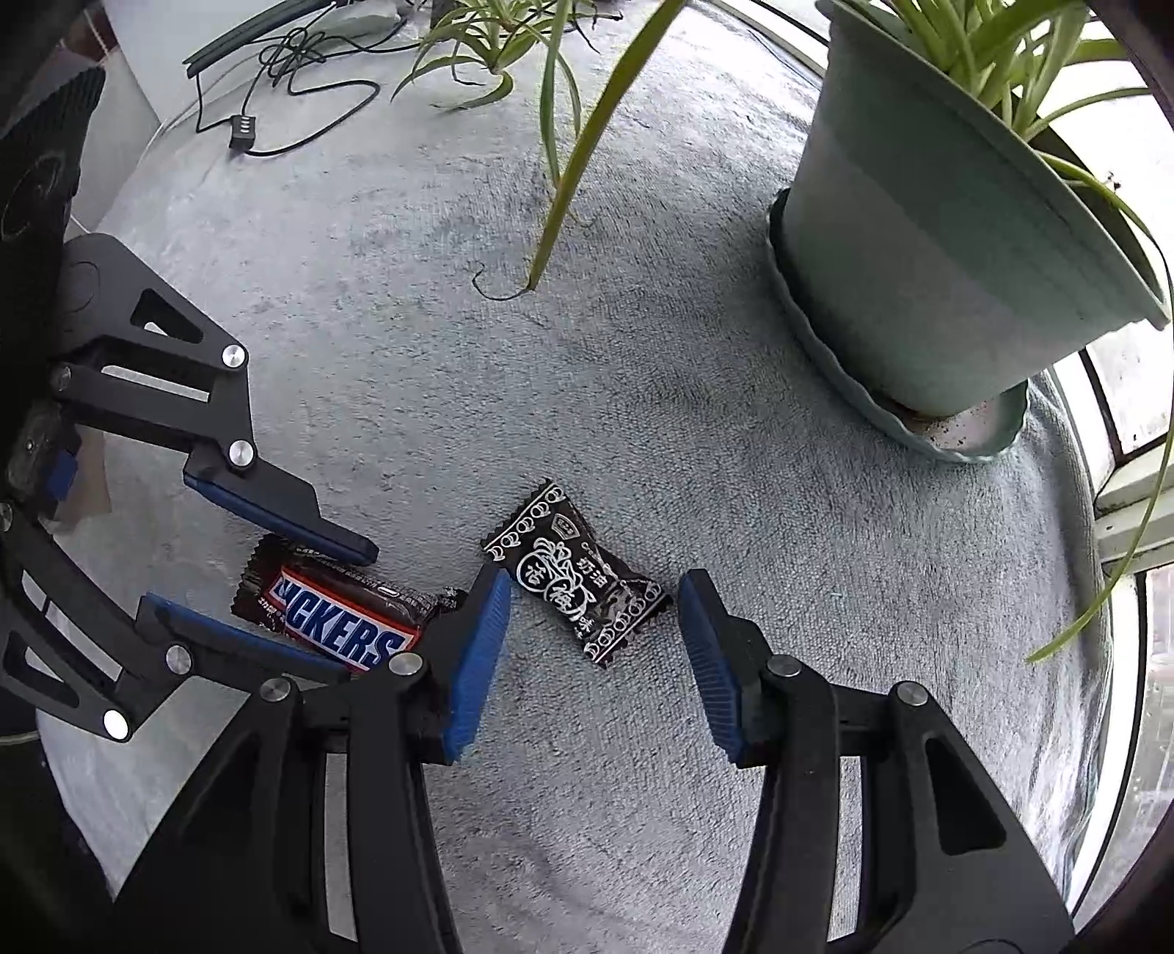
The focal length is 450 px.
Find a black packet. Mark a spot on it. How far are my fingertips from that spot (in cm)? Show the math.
Where the fingertips would meet: at (593, 588), depth ≈ 12.9 cm
Black packet: at (548, 548), depth ≈ 12.6 cm
Ahead = object depth - fingertip depth = 12.6 - 12.9 = -0.3 cm
Right of the fingertips ≈ -1.3 cm
Down from the fingertips ≈ -1.3 cm
Straight-line distance = √(ahead² + right² + down²) = √((-0.3)² + (-1.3)² + (-1.3)²) = 1.9 cm
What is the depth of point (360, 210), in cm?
17.3
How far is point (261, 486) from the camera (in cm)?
9.5
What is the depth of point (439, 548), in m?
0.13
